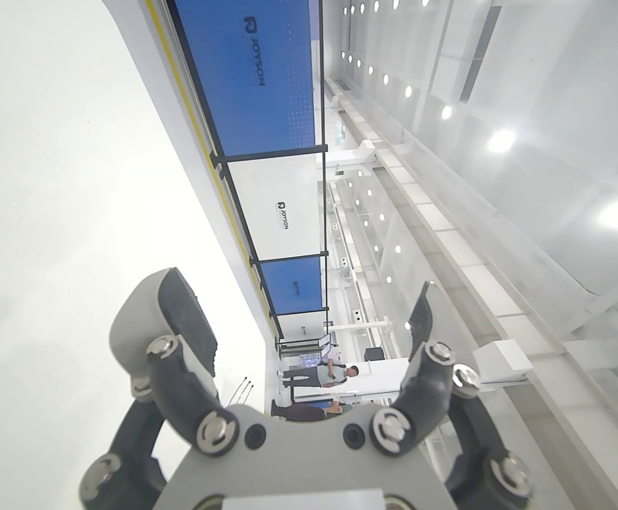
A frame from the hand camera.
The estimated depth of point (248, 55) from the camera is 5.6 ft.
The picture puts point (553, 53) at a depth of 6.7 ft.
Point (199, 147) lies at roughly 6.6 ft from the camera.
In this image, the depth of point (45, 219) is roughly 0.6 ft.
